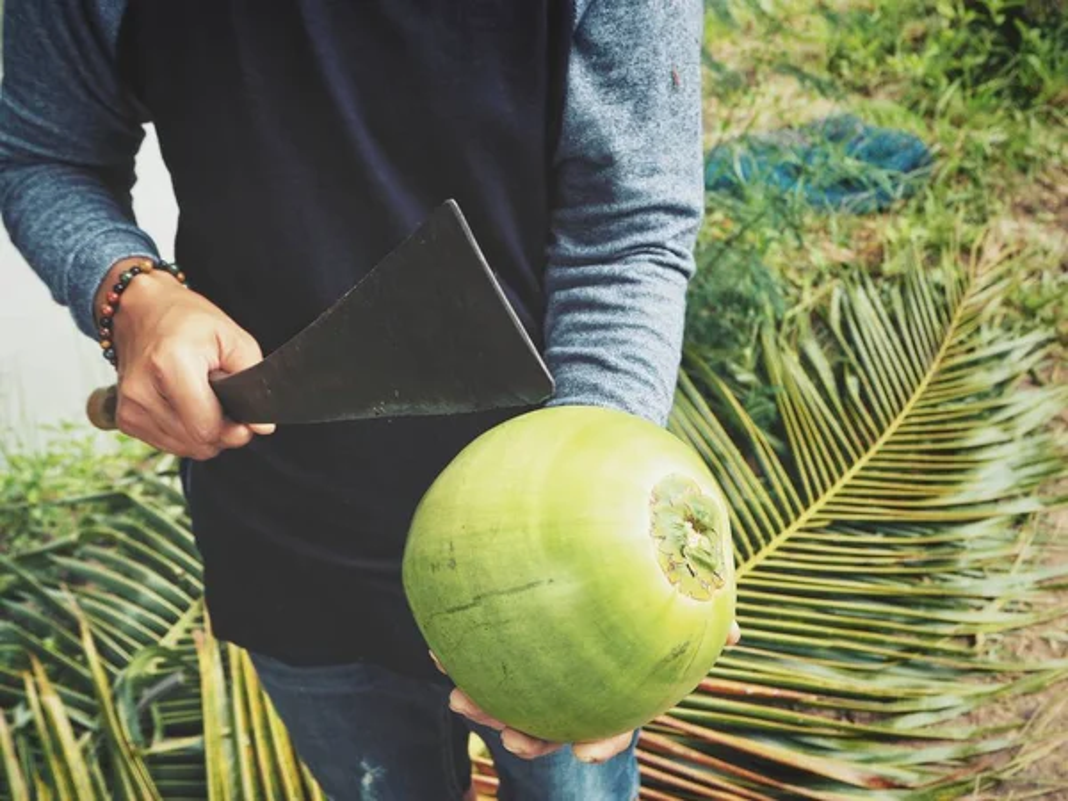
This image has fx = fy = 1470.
### How wide do my fingers need to spread to hold the knife handle at x=111, y=403? (in cm) Format: JSON
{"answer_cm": 3.1}

### distance from camera to the machete at x=394, y=344? (in cm) Format: JSON
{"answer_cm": 88.5}

### How far apart, point to point, are the knife handle at x=111, y=403 and the beaded bracelet at x=114, y=301? (in cm) Format: JSON
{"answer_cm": 10.1}

### Sanity check: how long is the beaded bracelet at x=114, y=301 really? (in cm) Format: JSON
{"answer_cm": 7.0}

